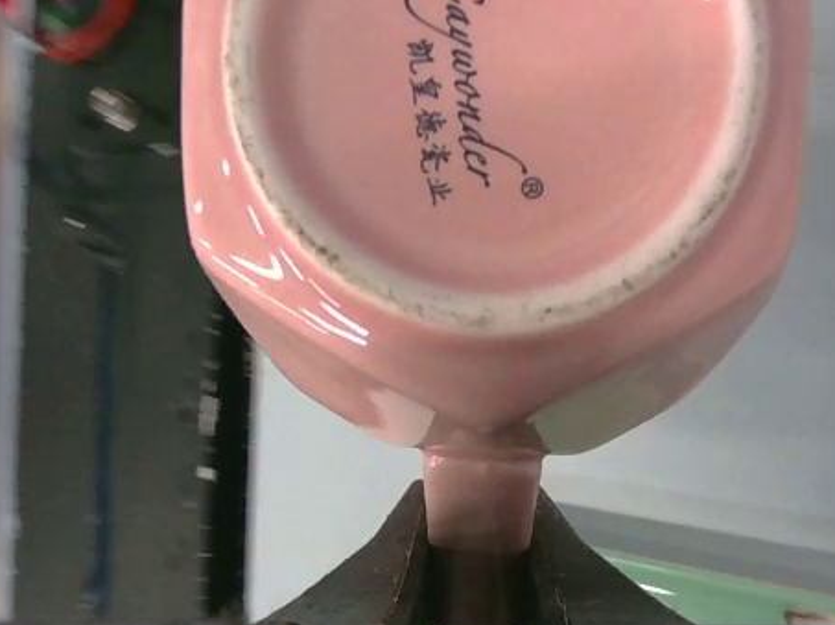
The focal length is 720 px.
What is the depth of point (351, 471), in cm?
26.9
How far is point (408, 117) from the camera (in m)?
0.07
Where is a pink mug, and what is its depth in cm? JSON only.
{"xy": [491, 198], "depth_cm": 7.0}
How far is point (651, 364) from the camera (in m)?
0.08
